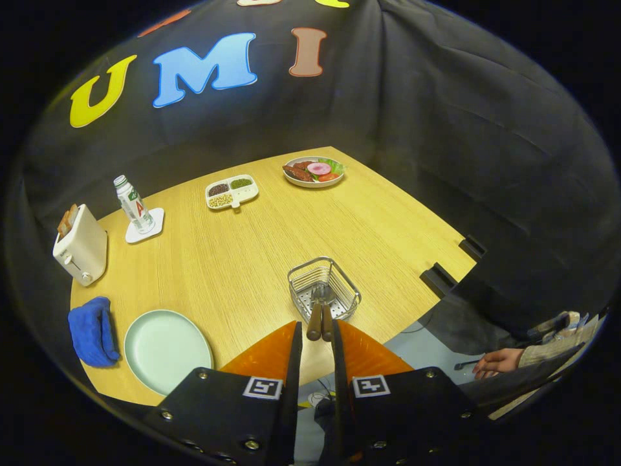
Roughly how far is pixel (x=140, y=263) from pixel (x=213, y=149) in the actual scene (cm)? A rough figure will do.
49 centimeters

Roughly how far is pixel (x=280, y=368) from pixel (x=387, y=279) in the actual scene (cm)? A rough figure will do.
33 centimeters

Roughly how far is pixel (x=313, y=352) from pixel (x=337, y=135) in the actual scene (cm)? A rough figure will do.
87 centimeters

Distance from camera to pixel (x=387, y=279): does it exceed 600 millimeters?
no

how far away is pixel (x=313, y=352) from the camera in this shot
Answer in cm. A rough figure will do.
27 centimeters

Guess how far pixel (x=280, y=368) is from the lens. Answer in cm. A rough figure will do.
8 centimeters

